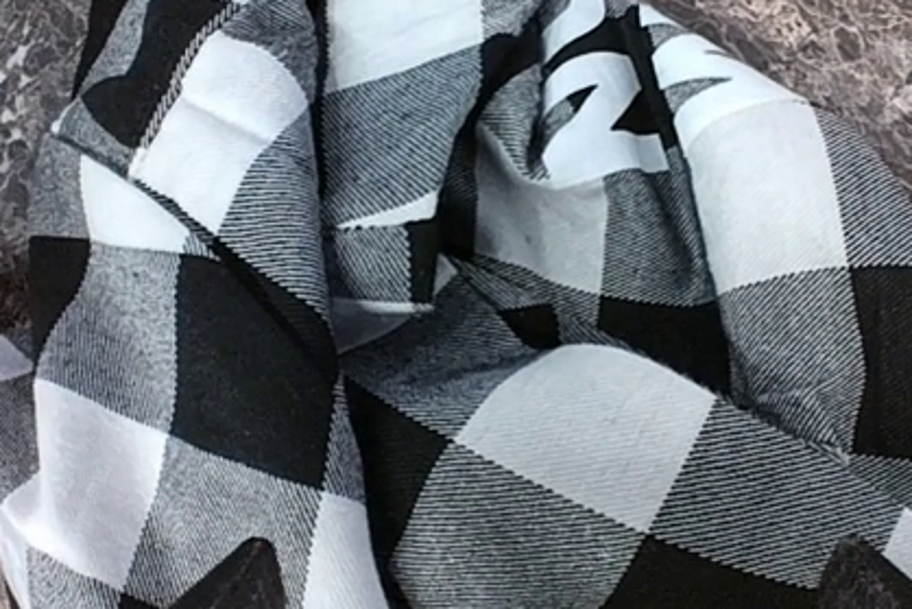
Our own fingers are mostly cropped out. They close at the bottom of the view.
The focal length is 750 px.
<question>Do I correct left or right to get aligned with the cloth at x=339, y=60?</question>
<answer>Left.</answer>
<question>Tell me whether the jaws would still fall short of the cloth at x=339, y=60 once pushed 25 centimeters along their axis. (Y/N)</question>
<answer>N.</answer>
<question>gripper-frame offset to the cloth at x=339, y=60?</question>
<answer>5.1 centimeters to the left / 4.4 centimeters up / 10.8 centimeters forward.</answer>
